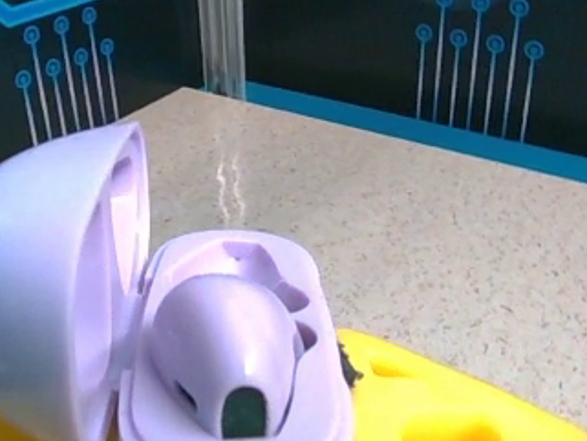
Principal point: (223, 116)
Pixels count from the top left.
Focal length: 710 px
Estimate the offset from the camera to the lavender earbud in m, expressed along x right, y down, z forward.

(0.000, 0.018, 0.057)

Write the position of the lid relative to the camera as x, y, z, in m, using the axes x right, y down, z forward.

(-0.014, 0.011, 0.054)

